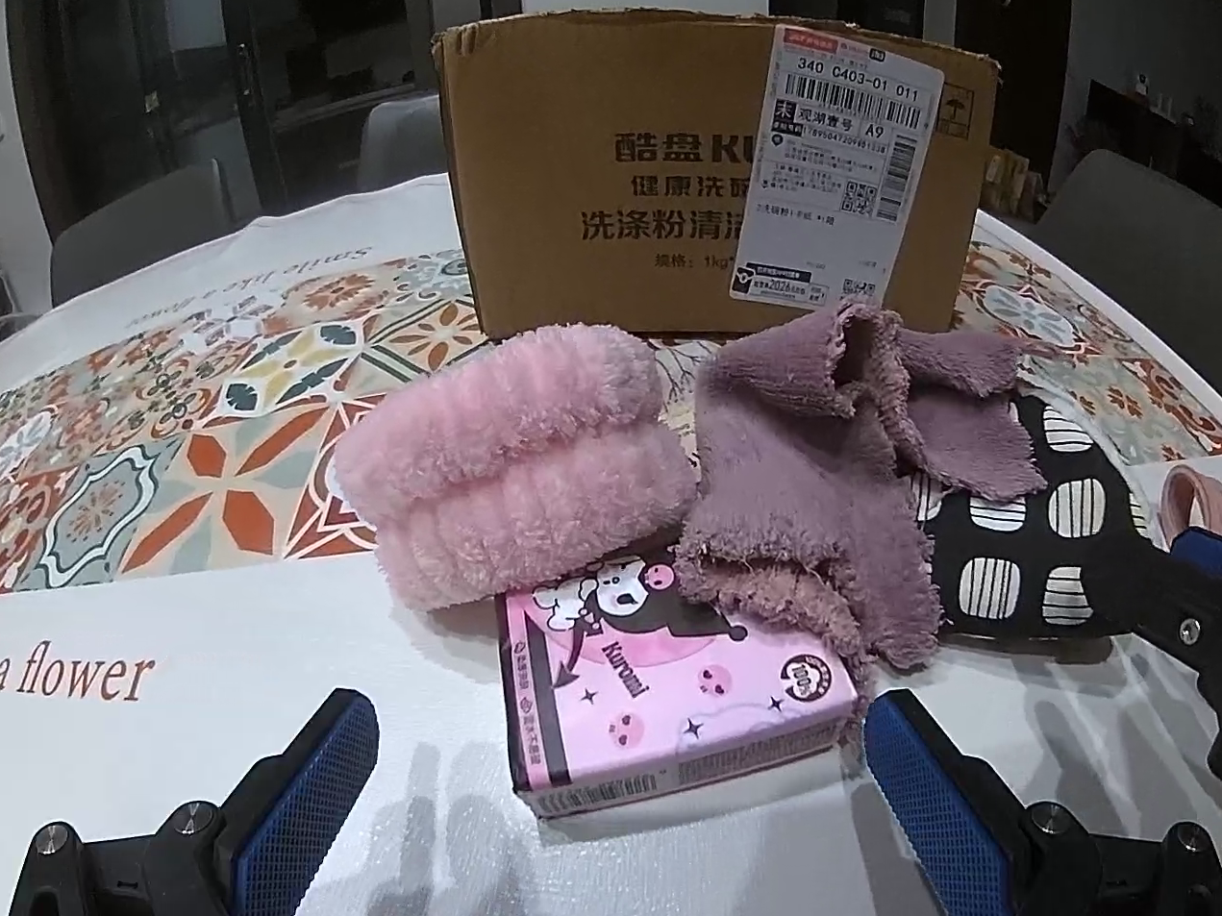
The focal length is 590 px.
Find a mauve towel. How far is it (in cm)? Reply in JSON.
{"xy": [821, 488], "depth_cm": 14.5}
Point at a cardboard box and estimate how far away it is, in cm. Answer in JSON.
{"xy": [706, 181], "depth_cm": 20.5}
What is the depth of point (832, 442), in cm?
15.6
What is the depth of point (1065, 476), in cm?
12.6
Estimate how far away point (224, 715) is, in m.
0.137
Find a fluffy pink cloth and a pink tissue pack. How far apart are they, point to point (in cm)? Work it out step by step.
Fluffy pink cloth: pixel (523, 479), depth ≈ 12.1 cm
Pink tissue pack: pixel (677, 690), depth ≈ 11.3 cm
Gap across the image ≈ 5.3 cm
Depth gap = 12.1 - 11.3 = 0.8 cm
Distance = √(gap across the image² + depth gap²) = √(5.3² + 0.8²) = 5.4 cm
